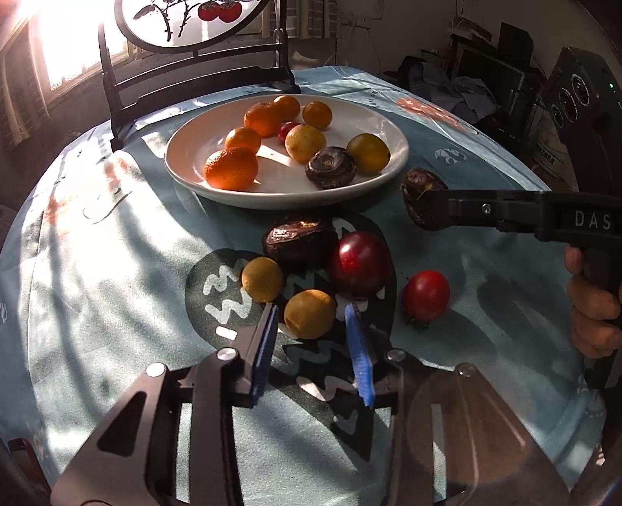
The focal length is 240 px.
i need the depth for the wrinkled brown fruit at 300,242
(a) 0.065m
(b) 0.136m
(c) 0.285m
(d) 0.031m
b
Can you tell how far pixel 156,94 is from the camera?
(a) 0.144m
(b) 0.305m
b
how far apart the red tomato at 425,294 and the dark red plum at 361,263
(a) 0.072m
(b) 0.124m
(c) 0.042m
(d) 0.024m
c
What's the camera depth reading for the dark red plum at 361,263?
(a) 0.130m
(b) 0.053m
(c) 0.083m
a
Distance of the wrinkled brown fruit at 300,242 relative to the white plate at 287,200?
(a) 0.068m
(b) 0.033m
b
Compute the depth of the white plate at 287,200 in camera coordinates.
(a) 0.151m
(b) 0.319m
a
